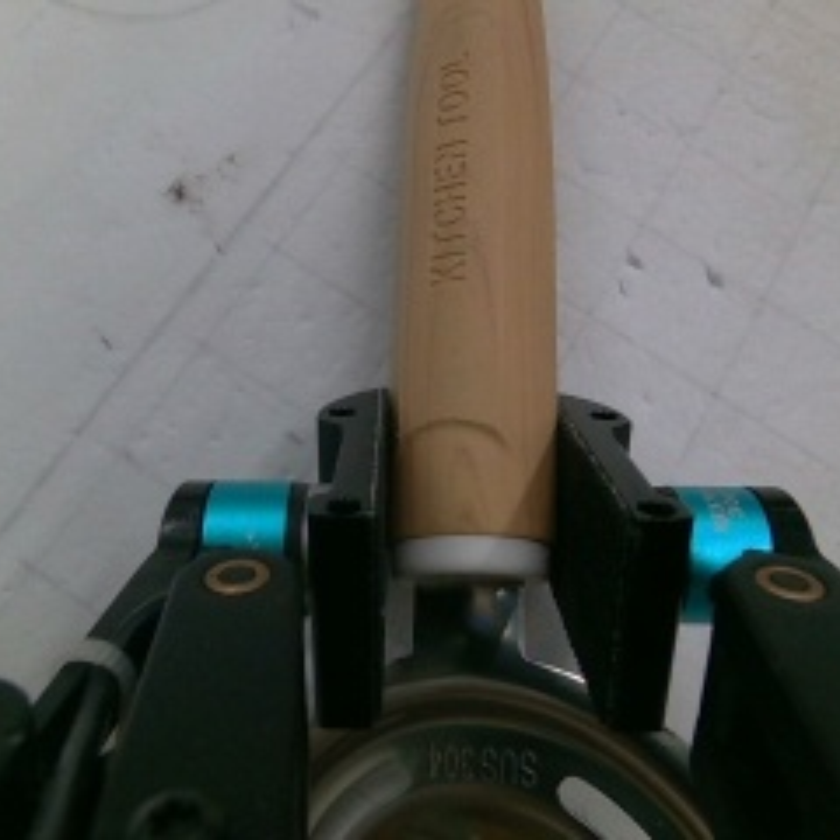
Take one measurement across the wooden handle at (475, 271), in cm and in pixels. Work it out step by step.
Real size ≈ 1.8 cm
Endpoints: (404, 271), (554, 271)
Size in pixels = 554 - 404 = 150 px
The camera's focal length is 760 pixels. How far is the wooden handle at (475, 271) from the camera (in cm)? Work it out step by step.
Distance = focal length · real size / size in pixels = 760 · 1.8 / 150 = 9.1 cm
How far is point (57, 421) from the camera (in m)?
0.108
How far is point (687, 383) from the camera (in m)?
0.121
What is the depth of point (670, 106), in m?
0.135
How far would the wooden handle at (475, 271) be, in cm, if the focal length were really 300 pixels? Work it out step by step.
Distance = focal length · real size / size in pixels = 300 · 1.8 / 150 = 3.6 cm
